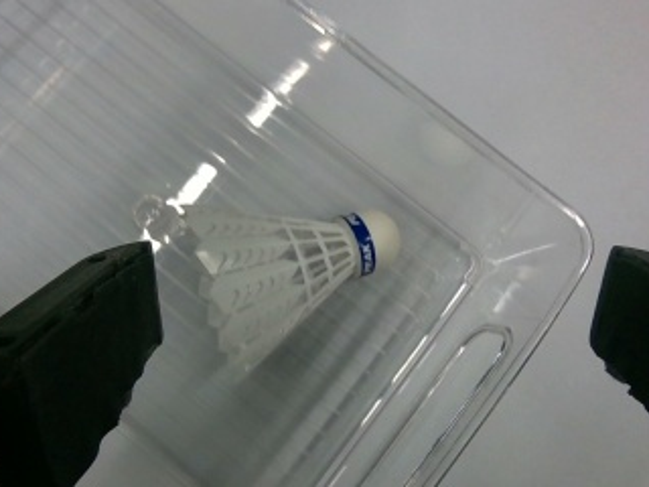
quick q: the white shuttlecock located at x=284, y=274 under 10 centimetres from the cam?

Nope

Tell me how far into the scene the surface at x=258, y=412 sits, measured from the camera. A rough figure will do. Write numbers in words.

Nineteen centimetres

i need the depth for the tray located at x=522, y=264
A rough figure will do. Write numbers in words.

Twenty centimetres

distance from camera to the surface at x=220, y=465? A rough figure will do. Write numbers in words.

Eighteen centimetres

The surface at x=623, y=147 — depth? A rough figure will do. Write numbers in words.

Twenty centimetres

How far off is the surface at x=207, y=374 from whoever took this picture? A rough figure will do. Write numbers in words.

Nineteen centimetres

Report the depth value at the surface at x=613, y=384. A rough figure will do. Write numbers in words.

Nineteen centimetres

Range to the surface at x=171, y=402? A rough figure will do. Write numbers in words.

Nineteen centimetres

